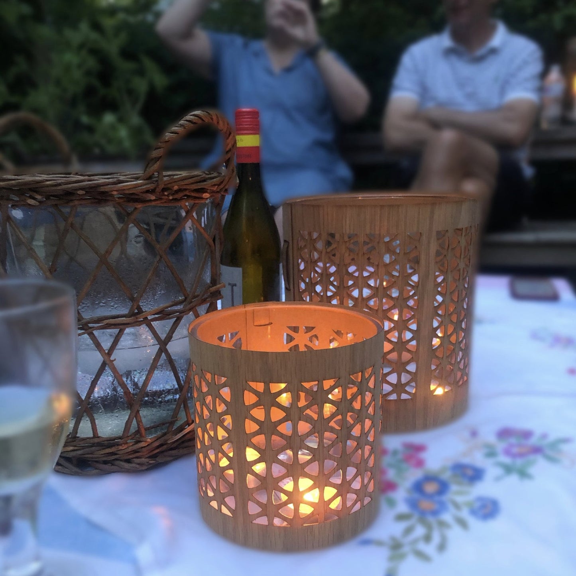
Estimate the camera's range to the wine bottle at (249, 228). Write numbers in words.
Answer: Nine hundred fifty-six millimetres.
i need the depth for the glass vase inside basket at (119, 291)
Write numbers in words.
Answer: Six hundred sixty-nine millimetres.
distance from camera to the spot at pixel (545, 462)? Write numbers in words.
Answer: Six hundred seventy-six millimetres.
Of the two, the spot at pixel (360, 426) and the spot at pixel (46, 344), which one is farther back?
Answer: The spot at pixel (360, 426).
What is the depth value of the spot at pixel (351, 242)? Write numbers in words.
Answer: Seven hundred twenty-three millimetres.
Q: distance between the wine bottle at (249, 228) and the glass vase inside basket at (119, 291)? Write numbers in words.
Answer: Three hundred eight millimetres.
